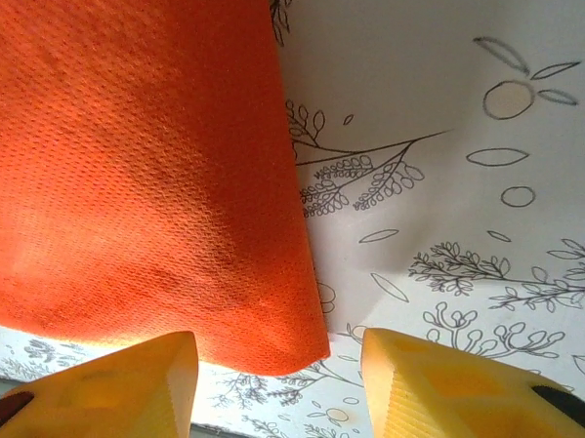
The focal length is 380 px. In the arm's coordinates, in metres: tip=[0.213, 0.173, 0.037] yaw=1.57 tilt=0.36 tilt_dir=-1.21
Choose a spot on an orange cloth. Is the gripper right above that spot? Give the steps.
Orange cloth: pixel (130, 206)
Going straight down, the gripper lands at: (299, 299)
Error right in the picture ≈ -0.042 m
Error up in the picture ≈ 0.028 m
Picture right, in the arm's axes = (cos(yaw), sin(yaw)) = (cos(1.57), sin(1.57)) = (0.001, 1.000)
Picture up, in the arm's axes = (-sin(yaw), cos(yaw)) = (-1.000, 0.001)
Move = error right * picture right + error up * picture up = -0.042 * (0.001, 1.000) + 0.028 * (-1.000, 0.001) = (-0.028, -0.042) m
Target = tip + move = (0.213, 0.173) + (-0.028, -0.042) = (0.185, 0.131) m
Distance to move = sqrt((-0.028)^2 + (-0.042)^2) = 0.050 m
Lined up (within 0.02 m)? 0.050 >= 0.02, so no
